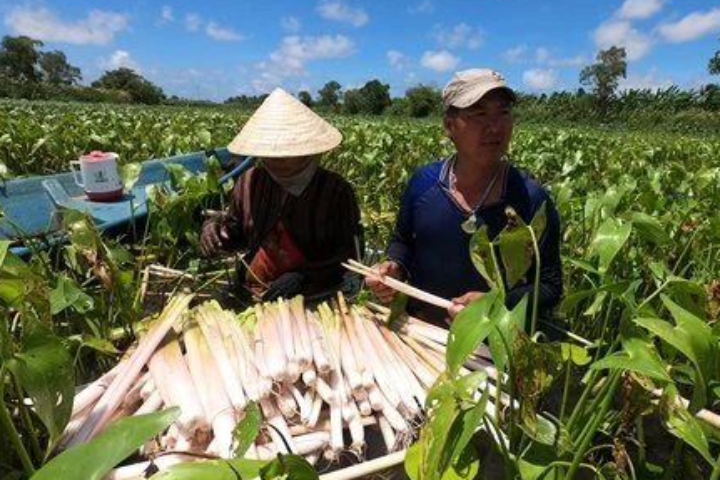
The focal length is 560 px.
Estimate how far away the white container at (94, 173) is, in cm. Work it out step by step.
Opposite edges: (73, 175), (120, 175)
Physical span ≈ 25.2 cm
Span in the image = 120 − 73 = 47 px
Distance from the camera = focal length × physical span ÷ span in the image = 560 × 25.2 ÷ 47 = 300.3 cm
